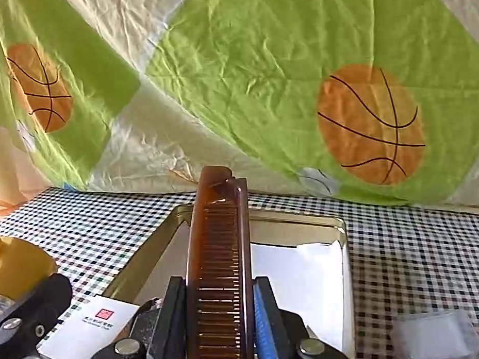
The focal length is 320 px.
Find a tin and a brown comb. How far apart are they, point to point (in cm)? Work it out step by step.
Tin: at (344, 241), depth ≈ 29.5 cm
Brown comb: at (220, 272), depth ≈ 11.7 cm
Difference across the image ≈ 12.6 cm
Depth difference = 29.5 − 11.7 = 17.8 cm
Distance = √(difference across the image² + depth difference²) = √(12.6² + 17.8²) = 21.8 cm
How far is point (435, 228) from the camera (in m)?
0.37
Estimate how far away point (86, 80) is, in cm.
43.5
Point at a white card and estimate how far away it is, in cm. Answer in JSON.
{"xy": [97, 326], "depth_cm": 19.4}
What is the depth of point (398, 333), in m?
0.22
